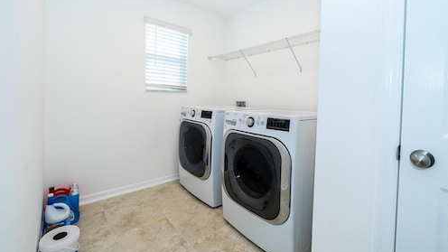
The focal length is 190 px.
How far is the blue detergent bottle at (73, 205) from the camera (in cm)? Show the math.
Edges: (73, 183), (76, 222)
True span ≈ 35.3 cm
Span in pixels = √((76 - 73)² + (222 - 183)²) = 39 px
Distance from the camera = focal length · true span / span in pixels = 190 · 35.3 / 39 = 172.0 cm
